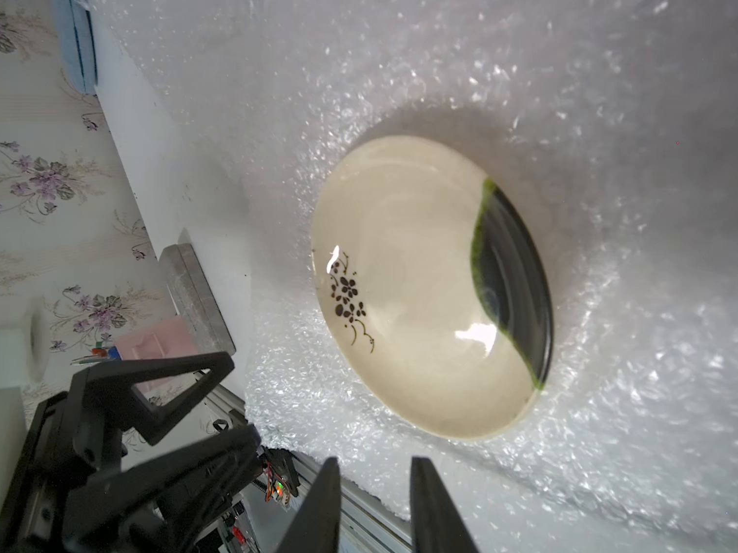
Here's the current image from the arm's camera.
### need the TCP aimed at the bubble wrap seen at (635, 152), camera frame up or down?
Seen from the hand camera, aiming at the bubble wrap seen at (635, 152) calls for a shift up.

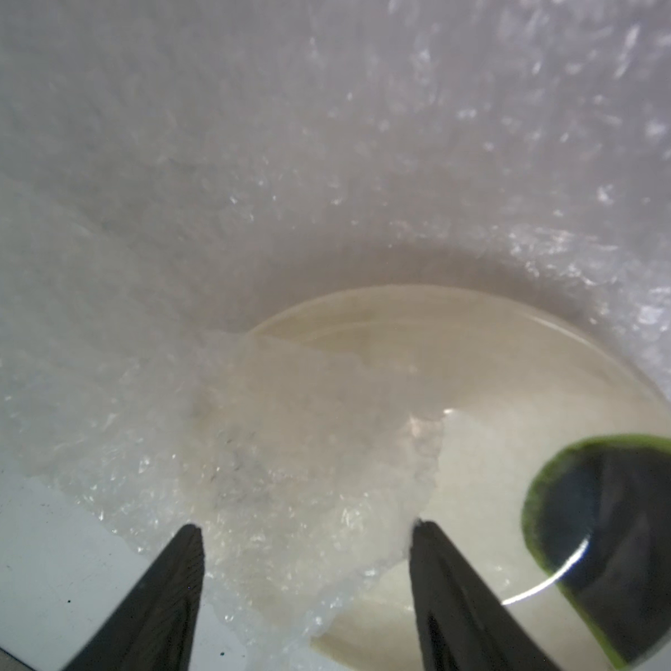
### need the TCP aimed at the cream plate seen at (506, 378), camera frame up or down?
Seen from the hand camera, aiming at the cream plate seen at (506, 378) calls for a shift up.

